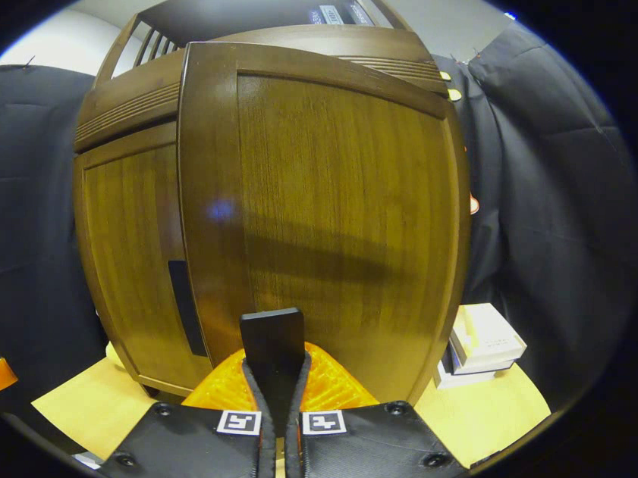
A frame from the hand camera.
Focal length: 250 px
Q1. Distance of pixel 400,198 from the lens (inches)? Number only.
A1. 8.5

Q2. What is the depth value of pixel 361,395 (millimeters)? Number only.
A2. 85

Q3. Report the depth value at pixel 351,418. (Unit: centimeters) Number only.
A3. 6.3

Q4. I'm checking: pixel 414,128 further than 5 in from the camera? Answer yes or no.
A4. Yes.

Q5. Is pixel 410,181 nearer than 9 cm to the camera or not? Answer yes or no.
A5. No.

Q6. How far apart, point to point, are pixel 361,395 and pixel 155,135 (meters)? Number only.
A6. 0.342

